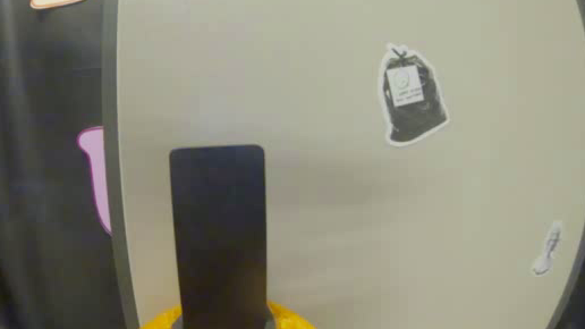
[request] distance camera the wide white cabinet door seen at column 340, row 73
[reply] Relative to the camera, the wide white cabinet door seen at column 340, row 73 sits at a depth of 17 centimetres.
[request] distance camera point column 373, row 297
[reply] Relative to the camera, point column 373, row 297 sits at a depth of 18 centimetres.
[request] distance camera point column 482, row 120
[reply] Relative to the camera, point column 482, row 120 sits at a depth of 19 centimetres.
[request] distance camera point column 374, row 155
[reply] Relative to the camera, point column 374, row 155 sits at a depth of 18 centimetres.
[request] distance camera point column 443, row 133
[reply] Relative to the camera, point column 443, row 133 sits at a depth of 18 centimetres.
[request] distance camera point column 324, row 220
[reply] Relative to the camera, point column 324, row 220 sits at a depth of 17 centimetres.
